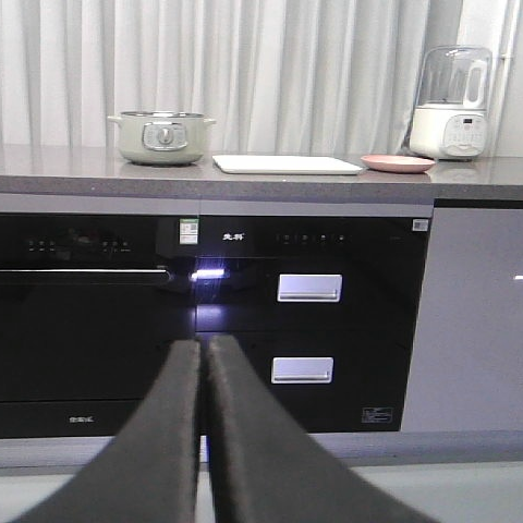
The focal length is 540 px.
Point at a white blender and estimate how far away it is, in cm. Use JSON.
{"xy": [451, 102], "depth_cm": 177.0}
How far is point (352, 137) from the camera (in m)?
1.92
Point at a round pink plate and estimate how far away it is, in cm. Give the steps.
Position in the image: (398, 162)
Opposite edges: (363, 164), (434, 164)
Apparent size = 434 - 363 = 71 px
Real size ≈ 18.4 cm
Depth = focal length · real size / apparent size = 540 · 18.4 / 71 = 139.9 cm
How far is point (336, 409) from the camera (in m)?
1.49
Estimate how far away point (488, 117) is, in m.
1.90
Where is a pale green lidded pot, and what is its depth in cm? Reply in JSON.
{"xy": [161, 137], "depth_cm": 139.0}
